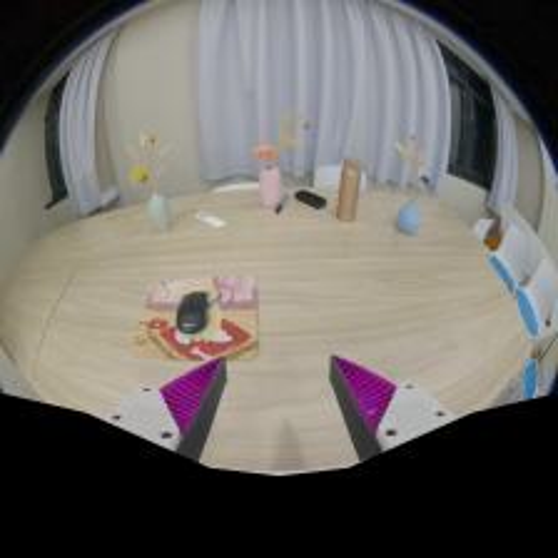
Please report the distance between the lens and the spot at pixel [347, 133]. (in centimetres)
The depth is 104.1 centimetres.
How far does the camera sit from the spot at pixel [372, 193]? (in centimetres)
92.1 centimetres from the camera.
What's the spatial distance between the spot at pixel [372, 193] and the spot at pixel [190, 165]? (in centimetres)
Around 105.6 centimetres.
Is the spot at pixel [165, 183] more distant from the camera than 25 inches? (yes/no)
yes
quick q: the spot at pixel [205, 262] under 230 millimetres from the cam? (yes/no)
no
